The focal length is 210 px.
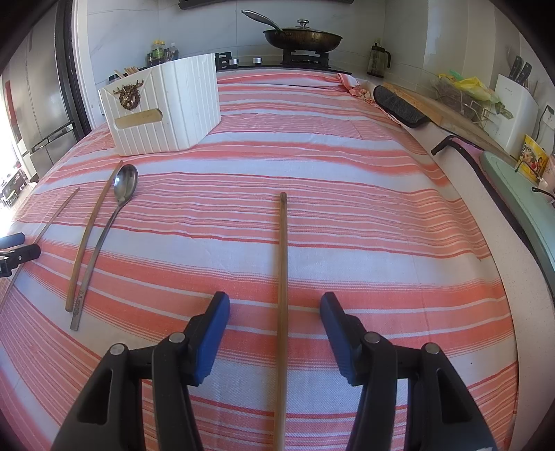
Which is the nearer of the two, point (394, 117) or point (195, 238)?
point (195, 238)

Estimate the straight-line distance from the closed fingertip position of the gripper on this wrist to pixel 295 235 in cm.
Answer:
4.9

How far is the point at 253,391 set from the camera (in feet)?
0.294

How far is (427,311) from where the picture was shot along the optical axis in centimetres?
11.2

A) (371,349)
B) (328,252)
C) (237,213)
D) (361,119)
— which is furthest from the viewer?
(361,119)

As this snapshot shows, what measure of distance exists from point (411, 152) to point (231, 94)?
0.436m

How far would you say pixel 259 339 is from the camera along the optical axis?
0.357ft

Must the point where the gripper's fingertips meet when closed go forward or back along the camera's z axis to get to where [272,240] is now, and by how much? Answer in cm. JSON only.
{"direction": "forward", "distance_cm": 2.3}

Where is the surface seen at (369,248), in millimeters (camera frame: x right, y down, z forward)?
(71, 7, 146)

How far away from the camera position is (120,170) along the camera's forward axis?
0.183m

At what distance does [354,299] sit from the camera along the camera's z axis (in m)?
0.123

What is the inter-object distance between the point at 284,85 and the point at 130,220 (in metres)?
0.562

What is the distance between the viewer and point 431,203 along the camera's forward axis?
172mm

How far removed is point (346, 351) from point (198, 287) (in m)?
0.096

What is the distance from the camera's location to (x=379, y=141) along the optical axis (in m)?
0.251

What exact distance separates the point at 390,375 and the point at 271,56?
1285 millimetres

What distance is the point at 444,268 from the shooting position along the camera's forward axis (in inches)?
5.13

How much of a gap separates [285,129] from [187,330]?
28.1 centimetres

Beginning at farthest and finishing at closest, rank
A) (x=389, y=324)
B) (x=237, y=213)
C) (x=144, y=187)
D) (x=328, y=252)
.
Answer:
(x=144, y=187) → (x=237, y=213) → (x=328, y=252) → (x=389, y=324)

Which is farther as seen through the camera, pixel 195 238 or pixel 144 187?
pixel 144 187

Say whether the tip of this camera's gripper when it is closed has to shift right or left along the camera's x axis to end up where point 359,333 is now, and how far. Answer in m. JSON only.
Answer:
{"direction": "right", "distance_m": 0.034}

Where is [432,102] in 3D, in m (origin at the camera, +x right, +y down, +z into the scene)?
(0.343, -0.297, 0.289)

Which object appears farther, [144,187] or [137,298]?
[144,187]

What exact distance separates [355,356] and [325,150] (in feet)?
0.749

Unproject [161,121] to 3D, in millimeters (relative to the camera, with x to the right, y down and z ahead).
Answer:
(-141, -149, 212)

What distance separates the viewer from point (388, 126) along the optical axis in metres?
0.308

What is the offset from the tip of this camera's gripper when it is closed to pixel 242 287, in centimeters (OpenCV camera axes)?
(-2.1, -0.7, 0.0)
